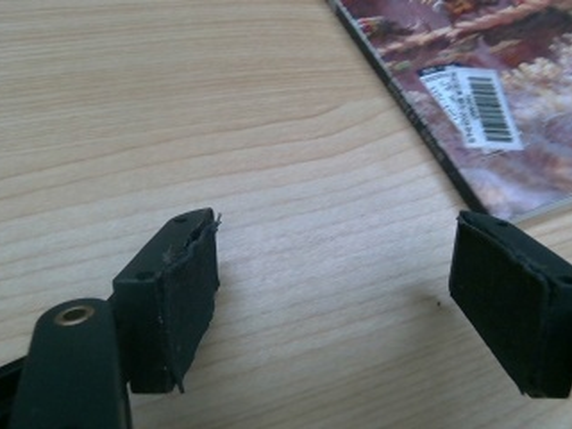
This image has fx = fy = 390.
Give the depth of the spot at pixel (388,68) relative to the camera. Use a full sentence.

The camera sees the spot at pixel (388,68) at a depth of 14.8 centimeters.

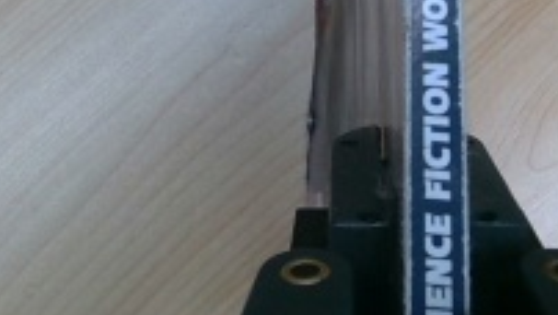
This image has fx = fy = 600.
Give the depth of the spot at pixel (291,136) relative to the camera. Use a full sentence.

The camera sees the spot at pixel (291,136) at a depth of 25.1 centimeters.

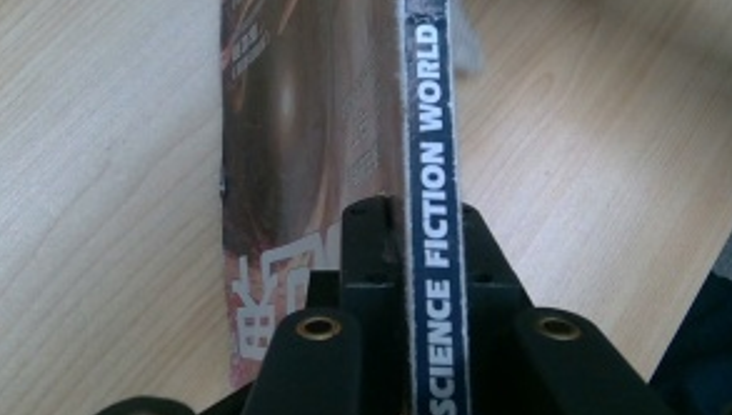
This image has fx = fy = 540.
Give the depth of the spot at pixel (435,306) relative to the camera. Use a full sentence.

The camera sees the spot at pixel (435,306) at a depth of 7.2 centimeters.

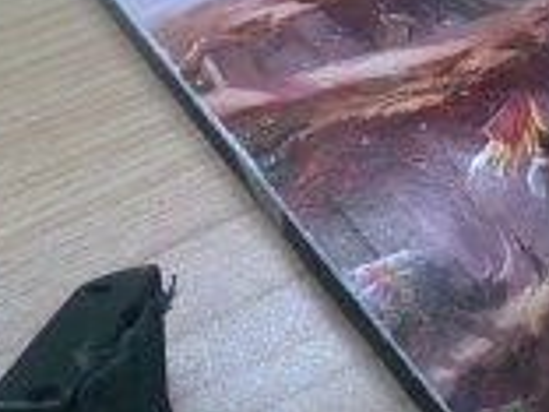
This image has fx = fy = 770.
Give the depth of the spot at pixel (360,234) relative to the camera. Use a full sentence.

The camera sees the spot at pixel (360,234) at a depth of 12.3 centimeters.

